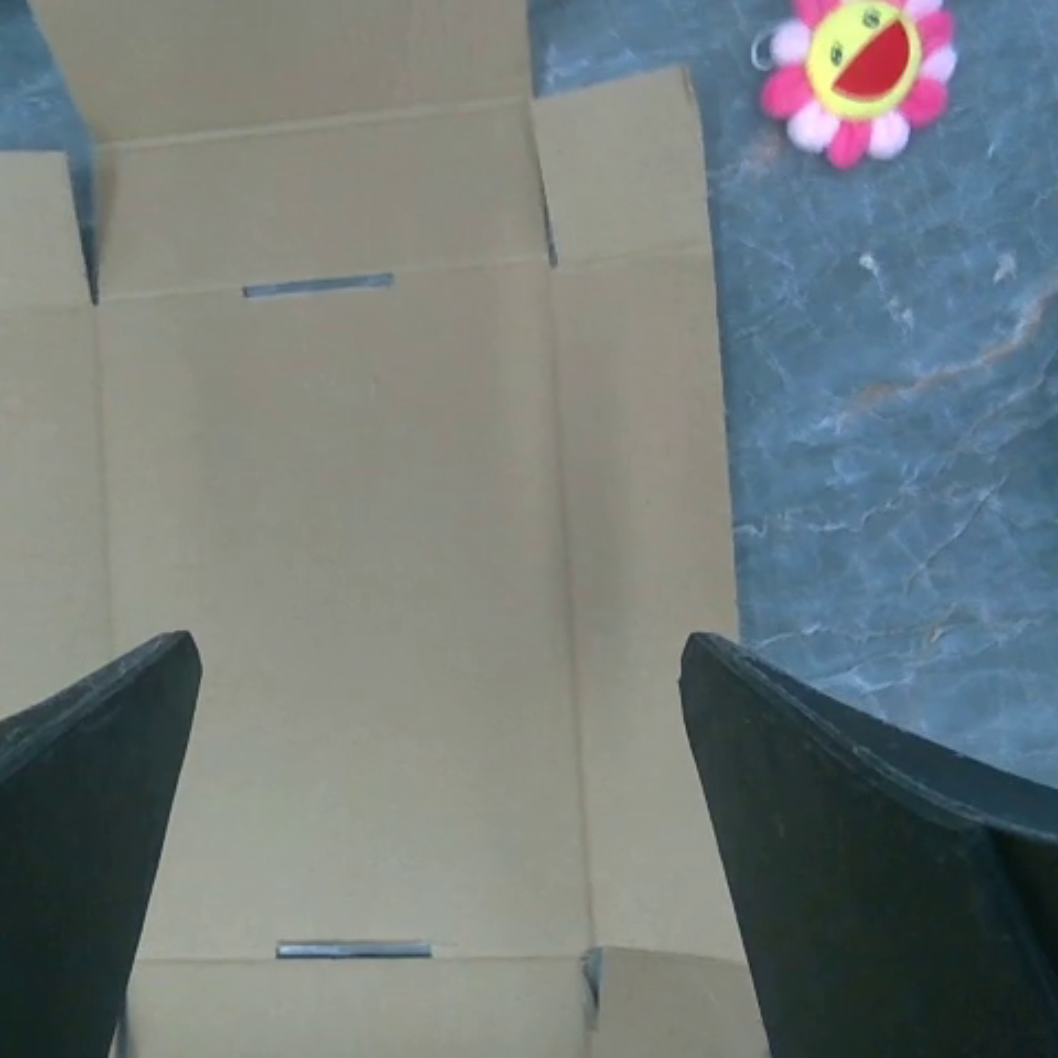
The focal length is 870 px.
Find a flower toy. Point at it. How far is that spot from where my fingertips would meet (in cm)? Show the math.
Where the fingertips would meet: at (436, 651), depth ≈ 14.9 cm
Flower toy: at (865, 67), depth ≈ 29.8 cm
Forward = object depth − fingertip depth = 29.8 − 14.9 = 14.9 cm
Right of the fingertips ≈ 14.8 cm
Down from the fingertips ≈ -18.3 cm
Total distance = √(forward² + right² + down²) = √(14.9² + 14.8² + (-18.3)²) = 27.9 cm
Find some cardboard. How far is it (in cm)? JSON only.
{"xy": [419, 490], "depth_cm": 32.9}
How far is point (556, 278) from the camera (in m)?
0.326
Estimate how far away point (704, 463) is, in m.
0.318
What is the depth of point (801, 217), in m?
0.317
